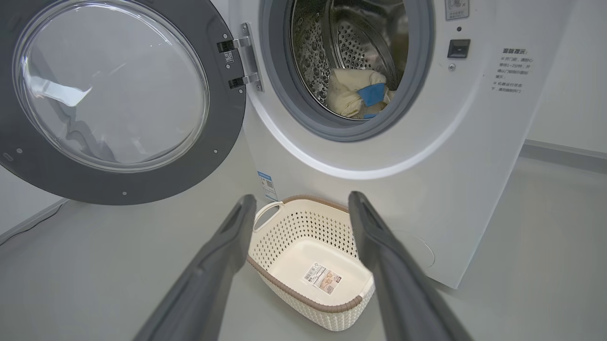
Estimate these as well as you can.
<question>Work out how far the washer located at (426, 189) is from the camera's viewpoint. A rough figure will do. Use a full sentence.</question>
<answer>Measured from the camera, the washer located at (426, 189) is 38 cm away.</answer>
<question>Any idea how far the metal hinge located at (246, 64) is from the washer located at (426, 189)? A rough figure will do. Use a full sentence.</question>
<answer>From the metal hinge located at (246, 64) to the washer located at (426, 189) it is 43 cm.</answer>
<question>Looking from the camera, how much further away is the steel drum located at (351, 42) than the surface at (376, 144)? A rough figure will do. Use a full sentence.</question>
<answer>Subtracting the depth of the surface at (376, 144) from that of the steel drum located at (351, 42) gives 24 cm.</answer>
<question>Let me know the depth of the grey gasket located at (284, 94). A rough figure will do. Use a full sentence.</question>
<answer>In camera coordinates, the grey gasket located at (284, 94) has a depth of 51 cm.</answer>
